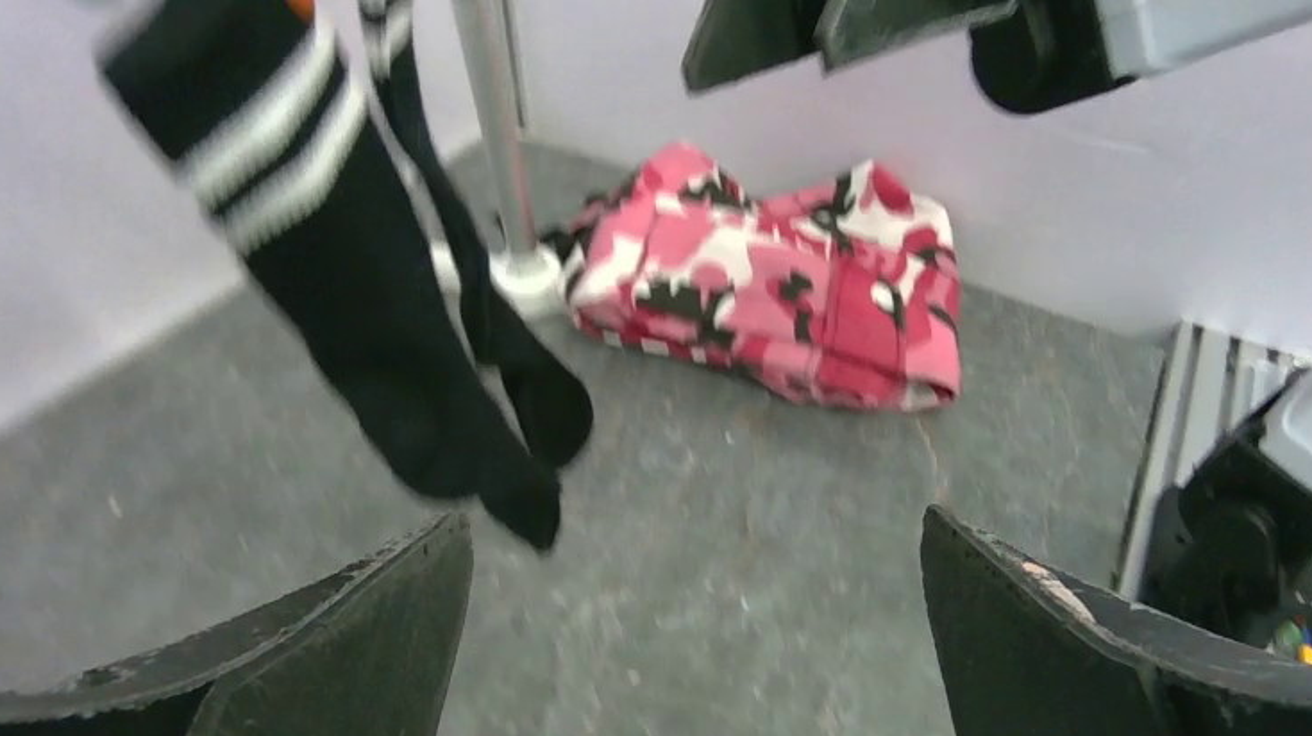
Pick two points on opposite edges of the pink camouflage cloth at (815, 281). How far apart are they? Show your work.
Actual span ~ 32.6 cm
Endpoints: (562, 257), (958, 295)
Span in pixels = sqrt((958 - 562)**2 + (295 - 257)**2) = 398 px
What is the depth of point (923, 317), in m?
0.60
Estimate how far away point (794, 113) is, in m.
0.72
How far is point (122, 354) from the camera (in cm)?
59.1
